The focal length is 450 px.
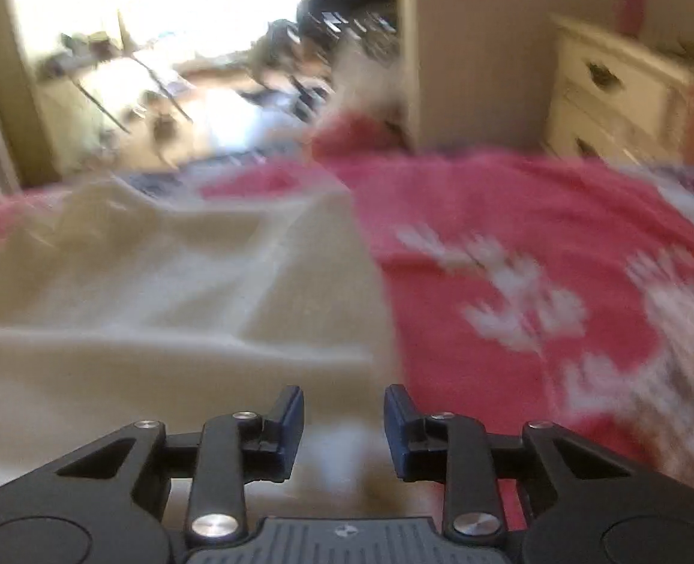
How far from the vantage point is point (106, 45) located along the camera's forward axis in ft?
4.970

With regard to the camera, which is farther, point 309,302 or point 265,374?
point 309,302

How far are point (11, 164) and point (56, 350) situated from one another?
179.4 centimetres

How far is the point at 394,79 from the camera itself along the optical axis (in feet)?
4.669

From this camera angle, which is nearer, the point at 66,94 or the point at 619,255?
the point at 619,255

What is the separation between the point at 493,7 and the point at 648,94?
57.7 cm

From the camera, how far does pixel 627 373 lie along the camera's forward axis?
0.630 ft

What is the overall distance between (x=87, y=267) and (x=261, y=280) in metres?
0.149

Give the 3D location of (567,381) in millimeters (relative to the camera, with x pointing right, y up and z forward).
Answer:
(107, -48, 195)

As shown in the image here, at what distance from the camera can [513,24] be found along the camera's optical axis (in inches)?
39.99

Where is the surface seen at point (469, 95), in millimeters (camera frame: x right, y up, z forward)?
(357, 547, 1198)

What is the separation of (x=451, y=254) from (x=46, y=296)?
275mm

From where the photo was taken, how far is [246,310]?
0.213 metres

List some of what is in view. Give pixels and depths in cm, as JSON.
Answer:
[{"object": "cream dresser", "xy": [615, 88], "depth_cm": 72.6}]

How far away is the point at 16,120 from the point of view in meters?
1.444

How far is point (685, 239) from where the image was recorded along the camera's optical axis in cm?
26.7

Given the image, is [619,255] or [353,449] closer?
[353,449]

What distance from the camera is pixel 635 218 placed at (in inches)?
11.43
